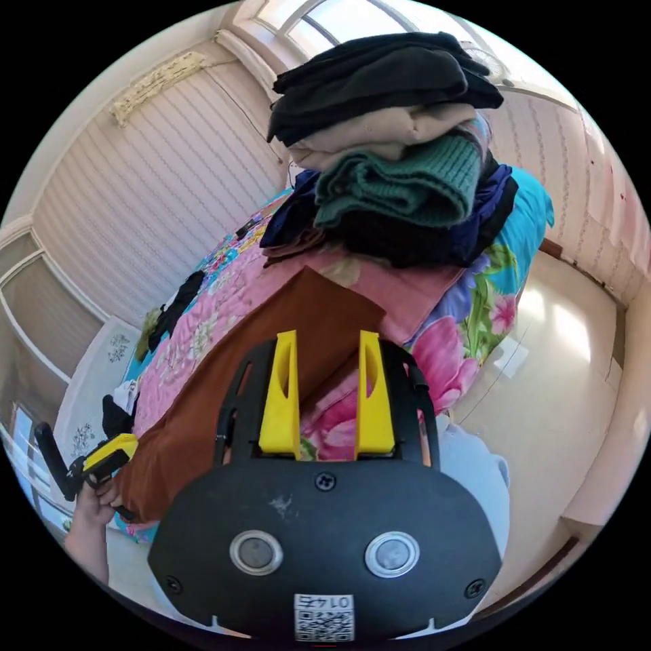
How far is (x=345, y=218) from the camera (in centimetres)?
30.7

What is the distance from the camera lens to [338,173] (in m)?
0.253

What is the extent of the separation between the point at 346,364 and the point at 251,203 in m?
2.234

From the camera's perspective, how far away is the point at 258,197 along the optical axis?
171.9cm

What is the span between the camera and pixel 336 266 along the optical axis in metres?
0.422

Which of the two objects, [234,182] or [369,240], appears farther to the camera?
[234,182]

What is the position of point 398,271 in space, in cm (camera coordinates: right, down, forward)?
(12.9, -10.9, 32.1)

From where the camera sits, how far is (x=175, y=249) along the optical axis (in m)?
1.582

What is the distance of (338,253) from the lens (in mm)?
447

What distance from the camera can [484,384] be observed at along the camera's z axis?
0.644 meters

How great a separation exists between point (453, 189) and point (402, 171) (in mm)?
71

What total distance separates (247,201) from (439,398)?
92.54 inches

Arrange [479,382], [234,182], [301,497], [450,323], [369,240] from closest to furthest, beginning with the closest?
[301,497] → [450,323] → [369,240] → [479,382] → [234,182]

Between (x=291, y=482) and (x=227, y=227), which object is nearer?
(x=291, y=482)

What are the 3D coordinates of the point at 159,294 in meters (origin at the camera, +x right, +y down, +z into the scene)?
(-2.007, -0.438, 1.712)

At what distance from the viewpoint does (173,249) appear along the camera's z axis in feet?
5.149

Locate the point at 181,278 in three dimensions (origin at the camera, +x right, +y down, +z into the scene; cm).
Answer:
(-171.6, -62.1, 178.6)

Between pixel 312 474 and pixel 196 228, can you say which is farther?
pixel 196 228

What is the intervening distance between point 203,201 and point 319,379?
2273 millimetres

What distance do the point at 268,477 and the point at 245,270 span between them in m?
0.804

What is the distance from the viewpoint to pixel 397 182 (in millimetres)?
202

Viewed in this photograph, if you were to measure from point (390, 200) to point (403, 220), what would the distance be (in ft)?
0.121

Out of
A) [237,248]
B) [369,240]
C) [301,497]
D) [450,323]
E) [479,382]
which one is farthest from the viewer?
[237,248]
